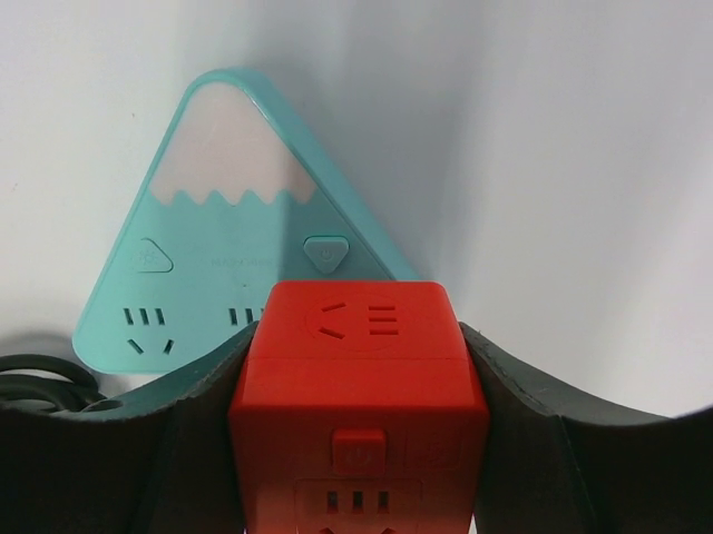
What's the camera's distance to the surface at (529, 147)? Maybe 18.4 cm.
What's the camera's distance to the surface at (146, 284)? Maybe 16.4 cm.
What's the camera's distance to the surface at (275, 374)? Maybe 10.2 cm.
What's the camera's distance to the surface at (243, 289)? Maybe 16.3 cm.
What's the camera's distance to the surface at (9, 191)? Maybe 19.4 cm.
What's the camera's distance to the surface at (363, 397)? Maybe 9.7 cm.
what's the real distance the surface at (146, 284) to the surface at (243, 289) It's about 3.8 cm.
